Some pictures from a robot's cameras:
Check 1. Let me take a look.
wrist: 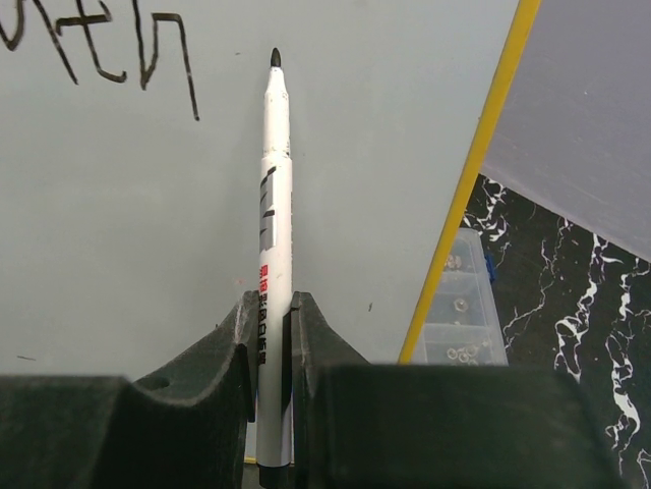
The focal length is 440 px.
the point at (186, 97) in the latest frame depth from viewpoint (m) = 0.154
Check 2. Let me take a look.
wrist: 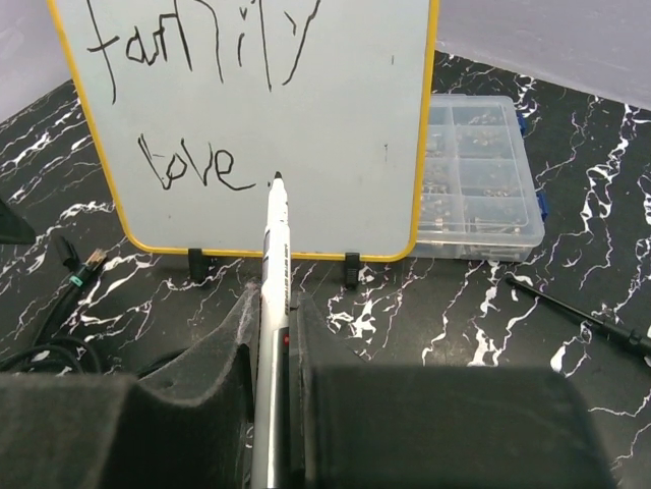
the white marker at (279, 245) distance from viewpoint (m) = 0.159
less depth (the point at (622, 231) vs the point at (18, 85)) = point at (622, 231)
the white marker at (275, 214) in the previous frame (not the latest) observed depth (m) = 0.134
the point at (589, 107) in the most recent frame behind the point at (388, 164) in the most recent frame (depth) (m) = 0.195
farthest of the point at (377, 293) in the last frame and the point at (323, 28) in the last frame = point at (377, 293) in the last frame
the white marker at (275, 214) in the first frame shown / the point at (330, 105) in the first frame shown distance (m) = 0.048
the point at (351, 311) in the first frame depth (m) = 0.220
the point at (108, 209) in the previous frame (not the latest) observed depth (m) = 0.185
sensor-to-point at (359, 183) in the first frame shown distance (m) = 0.175
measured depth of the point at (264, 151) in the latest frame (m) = 0.359
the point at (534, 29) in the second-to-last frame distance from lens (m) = 0.417
